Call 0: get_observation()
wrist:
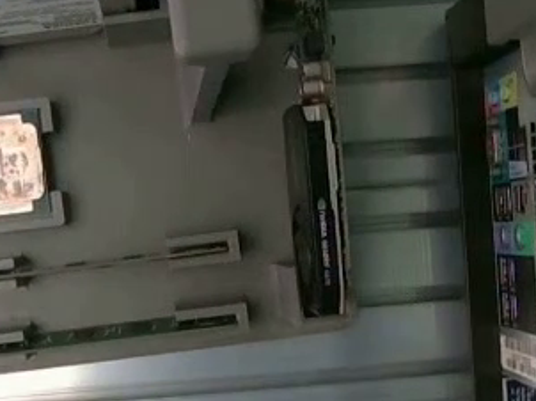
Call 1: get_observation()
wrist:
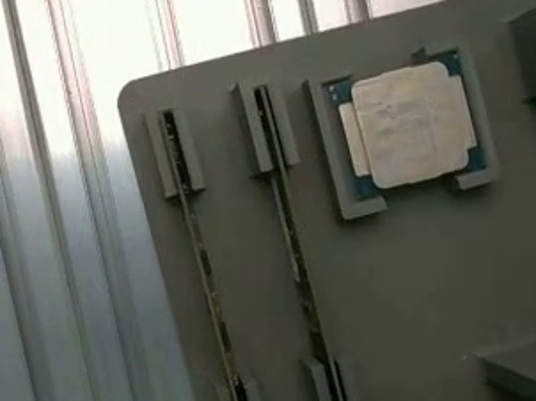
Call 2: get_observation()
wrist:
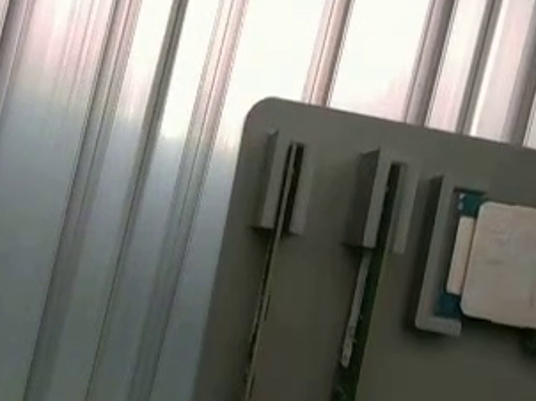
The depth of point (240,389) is 25.8 centimetres.
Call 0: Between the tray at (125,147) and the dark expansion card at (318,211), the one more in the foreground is the dark expansion card.
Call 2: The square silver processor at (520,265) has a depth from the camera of 26.6 centimetres.
